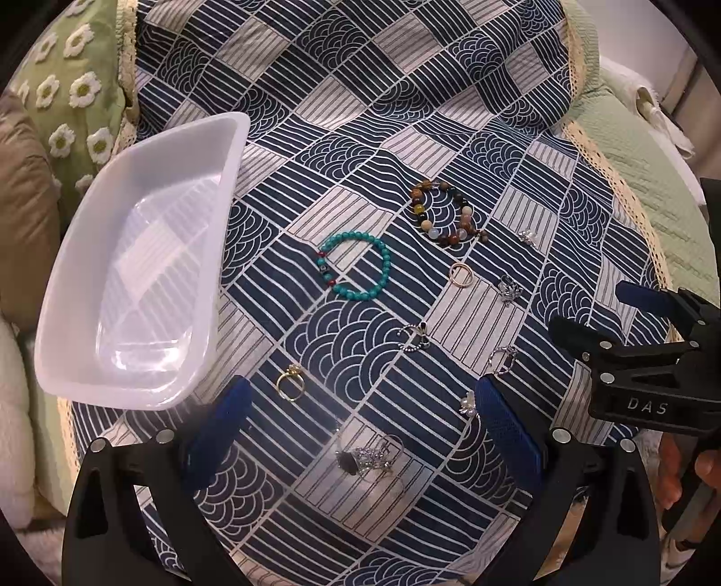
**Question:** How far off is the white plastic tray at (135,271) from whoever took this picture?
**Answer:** The depth is 217 mm.

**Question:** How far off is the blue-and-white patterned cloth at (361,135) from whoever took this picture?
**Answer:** The depth is 298 mm.

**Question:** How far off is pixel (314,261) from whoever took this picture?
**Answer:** The depth is 223 mm.

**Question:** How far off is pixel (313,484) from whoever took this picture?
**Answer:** The depth is 159 mm.

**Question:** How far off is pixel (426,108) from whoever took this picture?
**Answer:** The depth is 328 mm.

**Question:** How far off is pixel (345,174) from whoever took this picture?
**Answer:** The depth is 270 mm.

